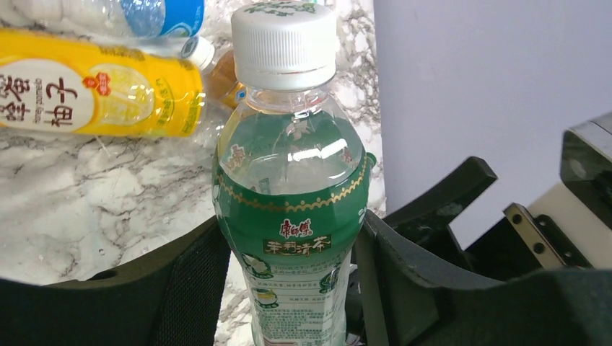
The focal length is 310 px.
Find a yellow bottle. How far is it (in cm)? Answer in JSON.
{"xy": [81, 86], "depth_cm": 19.6}
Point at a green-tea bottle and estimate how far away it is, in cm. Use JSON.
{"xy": [294, 162], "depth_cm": 10.1}
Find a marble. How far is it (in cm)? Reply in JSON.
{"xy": [105, 196], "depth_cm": 26.6}
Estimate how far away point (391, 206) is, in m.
0.787
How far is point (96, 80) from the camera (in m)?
0.201
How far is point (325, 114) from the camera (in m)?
0.109
